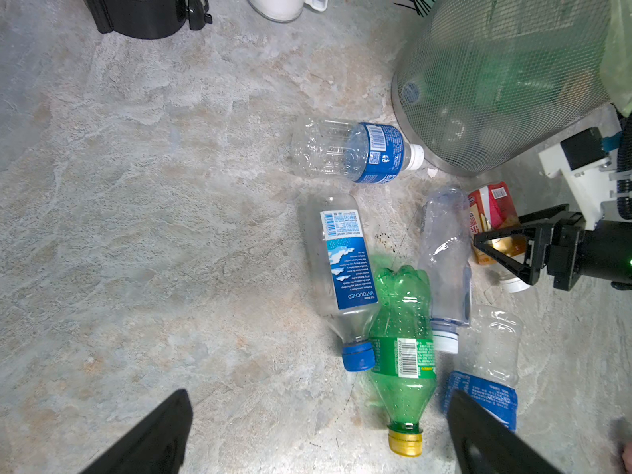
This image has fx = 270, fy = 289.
Q: How far must the fingertips go to be at the blue-labelled bottle near (363, 152)?
A: 25.1 cm
Q: What's the distance between the gripper's fingertips and the green-and-white label?
A: 17.4 cm
